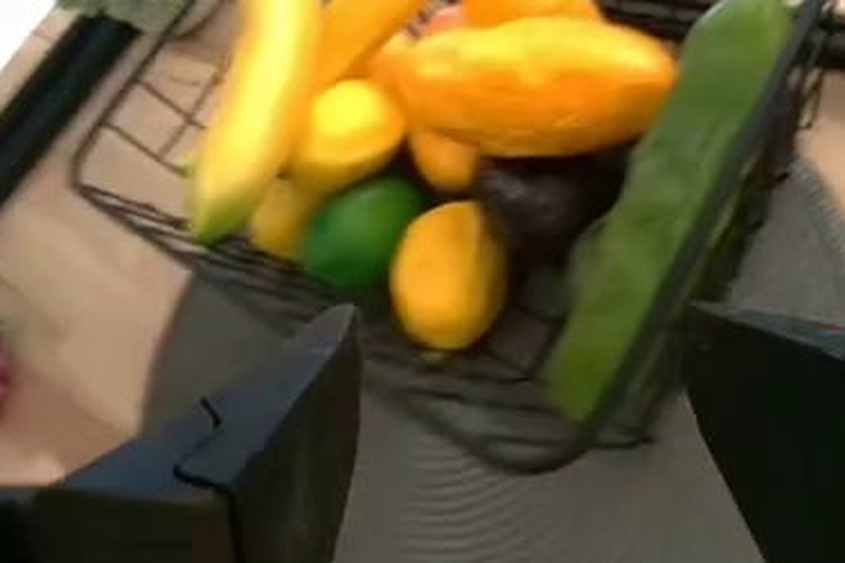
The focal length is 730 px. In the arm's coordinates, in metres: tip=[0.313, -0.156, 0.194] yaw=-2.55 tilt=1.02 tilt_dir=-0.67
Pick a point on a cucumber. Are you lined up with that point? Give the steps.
Cucumber: at (731, 48)
Where the gripper would land if it went straight down: (738, 546)
Offset right in the picture ≈ 0.041 m
Offset up in the picture ≈ 0.134 m
Picture right, in the arm's axes = (cos(yaw), sin(yaw)) = (cos(-2.55), sin(-2.55)) = (-0.830, -0.558)
Picture up, in the arm's axes = (-sin(yaw), cos(yaw)) = (0.558, -0.830)
Move = offset right × picture right + offset up × picture up = 0.041 × (-0.830, -0.558) + 0.134 × (0.558, -0.830) = (0.041, -0.134) m
New position = tip + move = (0.313, -0.156) + (0.041, -0.134) = (0.354, -0.290) m
Length of the move = √(0.041² + (-0.134)²) = 0.140 m
Lined up (within 0.02 m)? 0.140 ≥ 0.02, so no
